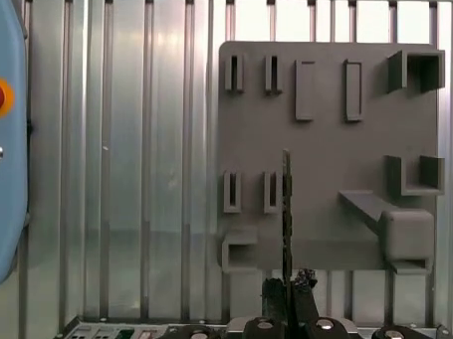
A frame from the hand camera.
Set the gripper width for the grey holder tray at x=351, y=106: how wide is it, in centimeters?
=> around 19.7 cm
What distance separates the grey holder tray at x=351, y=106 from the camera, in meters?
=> around 0.363 m
